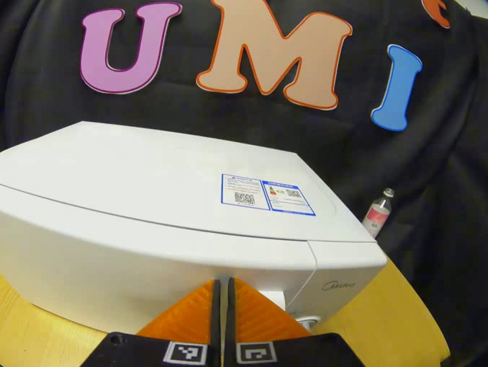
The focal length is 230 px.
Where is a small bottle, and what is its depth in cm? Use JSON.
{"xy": [378, 211], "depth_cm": 45.6}
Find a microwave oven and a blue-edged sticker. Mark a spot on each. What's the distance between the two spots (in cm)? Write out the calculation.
Microwave oven: pixel (153, 218), depth ~ 13.8 cm
Blue-edged sticker: pixel (272, 194), depth ~ 20.1 cm
Offset in the image plane ~ 8.8 cm
Depth offset = 20.1 - 13.8 = 6.3 cm
Straight-line distance = sqrt(offset in the image plane**2 + depth offset**2) = sqrt(8.8**2 + 6.3**2) = 10.8 cm
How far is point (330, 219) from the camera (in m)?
0.175
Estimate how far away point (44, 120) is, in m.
0.542
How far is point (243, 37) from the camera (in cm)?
42.7
